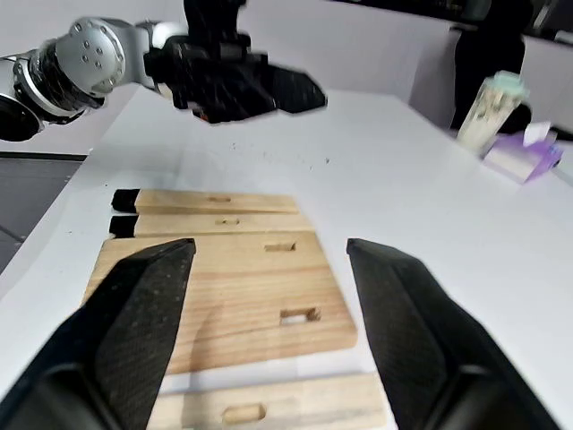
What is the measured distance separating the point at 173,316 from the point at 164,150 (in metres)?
0.43

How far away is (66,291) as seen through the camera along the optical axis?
0.810 ft

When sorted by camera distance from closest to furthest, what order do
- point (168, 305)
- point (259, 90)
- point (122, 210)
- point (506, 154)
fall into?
point (168, 305) → point (259, 90) → point (122, 210) → point (506, 154)

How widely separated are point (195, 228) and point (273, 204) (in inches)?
4.11

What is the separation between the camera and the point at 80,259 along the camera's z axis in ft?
0.90

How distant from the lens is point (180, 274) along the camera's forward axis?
0.09 metres

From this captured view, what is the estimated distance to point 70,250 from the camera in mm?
281

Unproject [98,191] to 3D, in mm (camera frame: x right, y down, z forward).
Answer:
(-239, -51, 356)

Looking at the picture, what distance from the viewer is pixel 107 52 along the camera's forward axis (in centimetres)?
23.5

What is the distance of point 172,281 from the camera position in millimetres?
82

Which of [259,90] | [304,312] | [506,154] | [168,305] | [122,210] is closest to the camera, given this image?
[168,305]

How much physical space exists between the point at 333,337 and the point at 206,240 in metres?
0.15

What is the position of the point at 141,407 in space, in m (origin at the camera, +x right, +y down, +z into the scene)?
(-0.034, 0.042, 0.065)

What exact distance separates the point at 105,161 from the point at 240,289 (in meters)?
0.32

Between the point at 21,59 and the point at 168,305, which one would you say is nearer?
the point at 168,305

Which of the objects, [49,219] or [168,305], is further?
[49,219]

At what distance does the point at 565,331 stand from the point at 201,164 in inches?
19.73

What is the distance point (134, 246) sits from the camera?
0.892ft

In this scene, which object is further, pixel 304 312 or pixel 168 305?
pixel 304 312

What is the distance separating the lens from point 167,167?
0.41m

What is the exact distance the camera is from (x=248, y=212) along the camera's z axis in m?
0.34

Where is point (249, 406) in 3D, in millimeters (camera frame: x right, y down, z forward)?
(-23, 122, 189)

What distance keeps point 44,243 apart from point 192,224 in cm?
15.1
